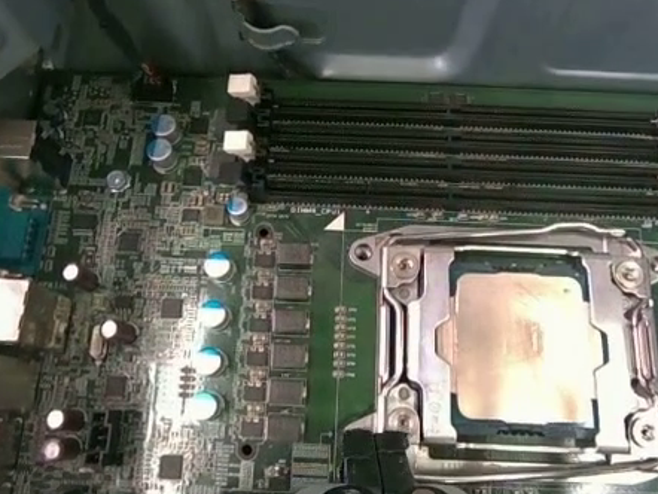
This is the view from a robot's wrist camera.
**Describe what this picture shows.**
A close view of a computer's circuit board, with a processor held in a metal socket, long memory slots and many small electronic components.

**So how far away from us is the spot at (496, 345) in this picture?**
173 mm

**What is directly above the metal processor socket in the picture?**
A row of long dark memory slots is above the socket.

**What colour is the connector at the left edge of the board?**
Teal blue

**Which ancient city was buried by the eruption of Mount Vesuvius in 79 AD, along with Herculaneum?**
Pompeii

